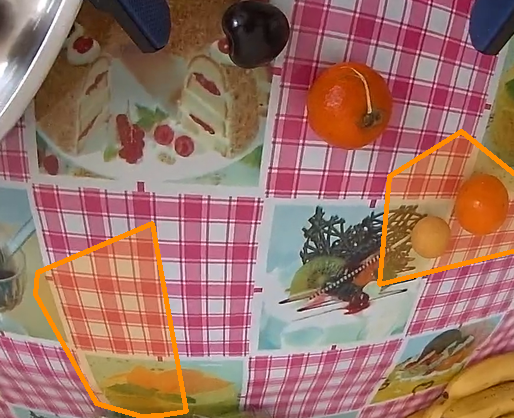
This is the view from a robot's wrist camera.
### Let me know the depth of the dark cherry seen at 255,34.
~0.124 meters.

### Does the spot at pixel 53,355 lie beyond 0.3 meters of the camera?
Nope.

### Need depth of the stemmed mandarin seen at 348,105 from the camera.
~0.133 meters.

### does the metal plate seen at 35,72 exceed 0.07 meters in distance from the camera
Yep.

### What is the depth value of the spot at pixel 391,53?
~0.153 meters.

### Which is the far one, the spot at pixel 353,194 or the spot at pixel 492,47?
The spot at pixel 353,194.

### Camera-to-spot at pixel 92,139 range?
~0.156 meters.

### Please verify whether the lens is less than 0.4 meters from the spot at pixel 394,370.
Yep.

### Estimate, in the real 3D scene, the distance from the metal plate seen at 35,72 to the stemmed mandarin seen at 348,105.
~0.122 meters.

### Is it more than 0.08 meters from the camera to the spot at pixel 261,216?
Yep.

